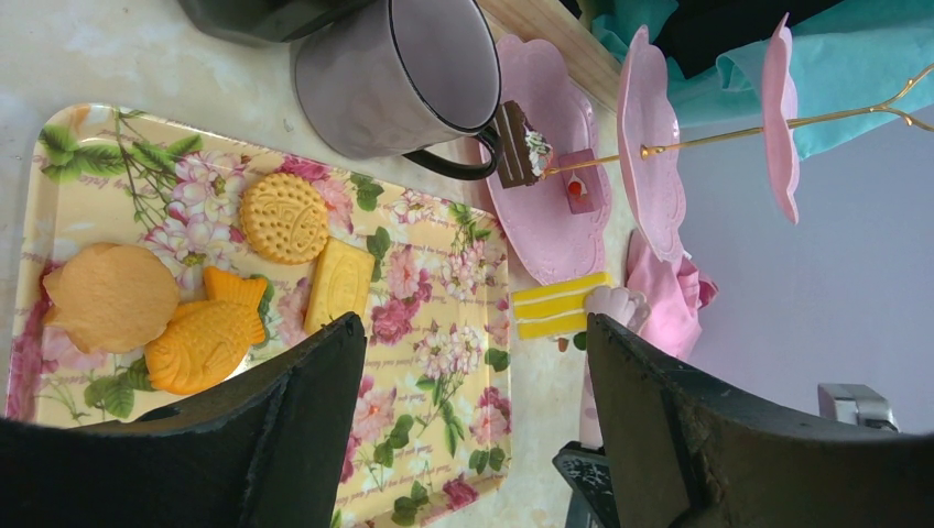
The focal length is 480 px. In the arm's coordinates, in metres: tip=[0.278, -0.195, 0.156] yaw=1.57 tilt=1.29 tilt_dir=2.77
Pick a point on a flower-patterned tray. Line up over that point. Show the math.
Flower-patterned tray: pixel (141, 178)
Going straight down, the gripper lands at: (254, 345)
Error right in the picture: about -0.061 m
Error up in the picture: about 0.068 m
Picture right, in the arm's axes = (cos(yaw), sin(yaw)) = (cos(1.57), sin(1.57)) = (0.001, 1.000)
Picture up, in the arm's axes = (-sin(yaw), cos(yaw)) = (-1.000, 0.001)
Move = error right * picture right + error up * picture up = -0.061 * (0.001, 1.000) + 0.068 * (-1.000, 0.001) = (-0.068, -0.061) m
New position = tip + move = (0.278, -0.195) + (-0.068, -0.061) = (0.210, -0.256) m
Length of the move = sqrt((-0.068)^2 + (-0.061)^2) = 0.091 m
Already lined up (within 0.02 m)? 0.091 >= 0.02, so no
